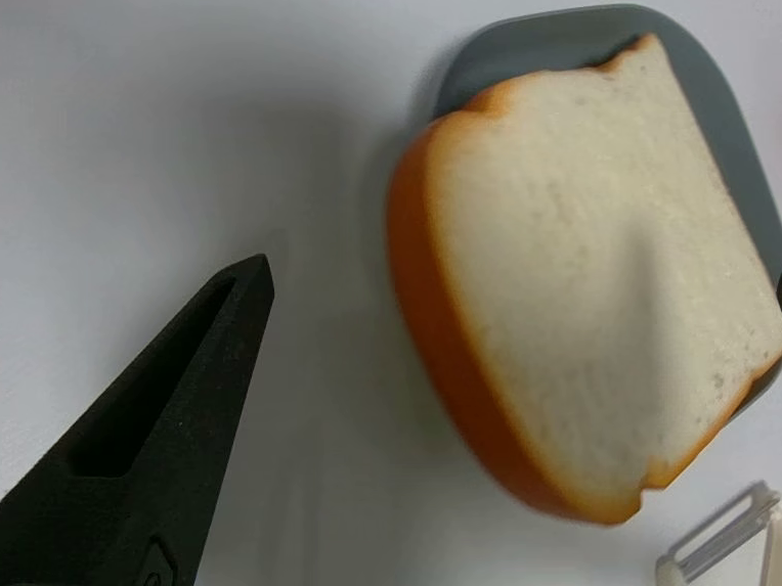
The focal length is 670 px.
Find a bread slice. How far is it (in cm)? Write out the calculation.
Location: (585, 293)
Opposite edges: (490, 89), (670, 482)
Apparent size = sqrt((670 - 490)**2 + (482 - 89)**2) = 432 px
Actual size ~ 11.1 cm
Depth = focal length * actual size / apparent size = 670 * 11.1 / 432 = 17.2 cm
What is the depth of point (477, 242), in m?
0.155
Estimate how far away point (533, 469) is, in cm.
15.7
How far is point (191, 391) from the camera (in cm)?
8.9
